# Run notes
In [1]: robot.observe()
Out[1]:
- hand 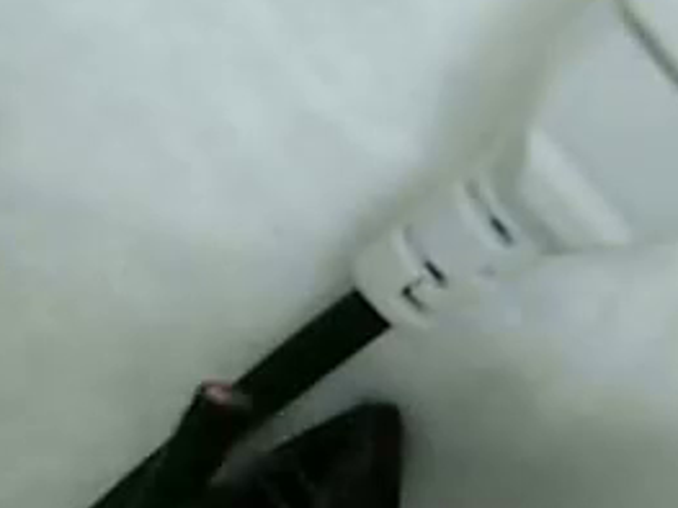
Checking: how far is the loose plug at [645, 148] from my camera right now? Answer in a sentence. I'd estimate 3.5 inches.
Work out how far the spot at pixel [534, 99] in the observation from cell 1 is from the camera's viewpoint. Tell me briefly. 3.5 inches or so.
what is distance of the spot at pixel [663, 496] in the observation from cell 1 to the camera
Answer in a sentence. I'd say 4.6 inches.
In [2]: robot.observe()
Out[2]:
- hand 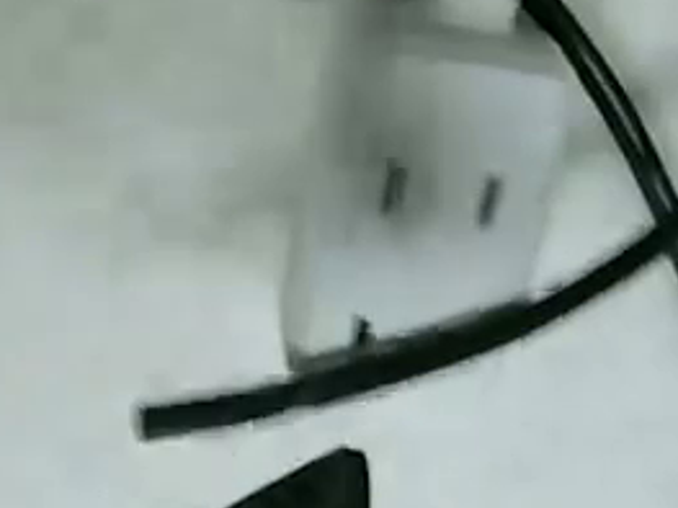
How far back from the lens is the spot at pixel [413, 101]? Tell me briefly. Estimated at 6.1 inches.
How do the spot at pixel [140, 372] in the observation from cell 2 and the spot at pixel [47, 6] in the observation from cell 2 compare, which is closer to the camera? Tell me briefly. the spot at pixel [47, 6] in the observation from cell 2
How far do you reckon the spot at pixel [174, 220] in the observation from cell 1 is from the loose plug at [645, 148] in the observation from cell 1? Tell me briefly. About 1.7 inches apart.
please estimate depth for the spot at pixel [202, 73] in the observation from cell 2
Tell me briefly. Approximately 6.4 inches.
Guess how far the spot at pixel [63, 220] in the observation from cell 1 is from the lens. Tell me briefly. Around 4.3 inches.
